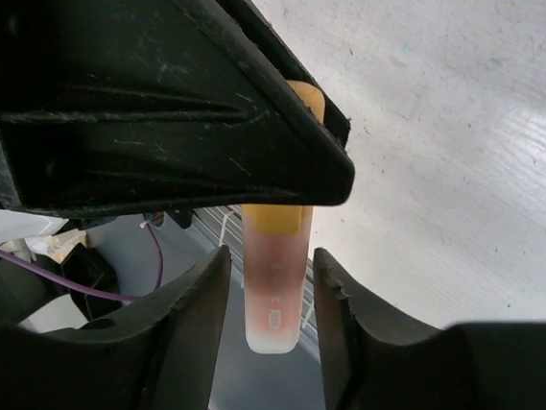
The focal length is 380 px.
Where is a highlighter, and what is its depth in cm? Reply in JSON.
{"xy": [274, 230], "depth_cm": 11.8}
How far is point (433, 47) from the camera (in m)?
0.23
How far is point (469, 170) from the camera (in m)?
0.24
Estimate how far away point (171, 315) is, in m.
0.08
